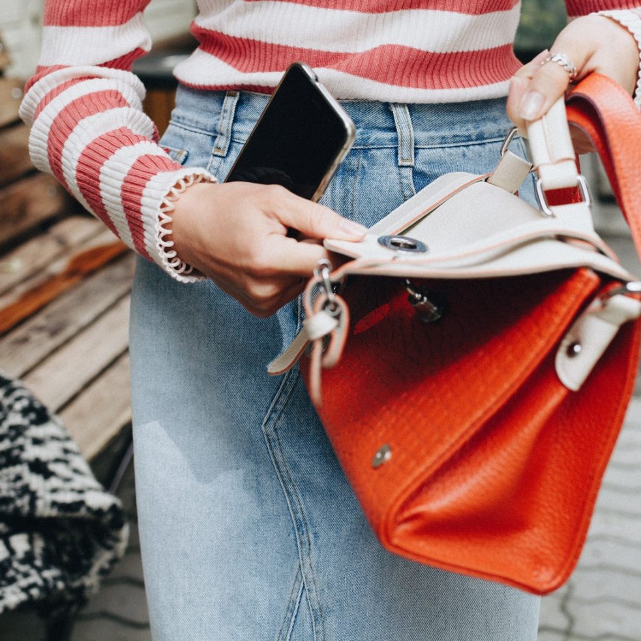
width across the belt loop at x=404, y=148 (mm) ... 12
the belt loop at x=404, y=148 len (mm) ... 69
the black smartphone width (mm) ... 63
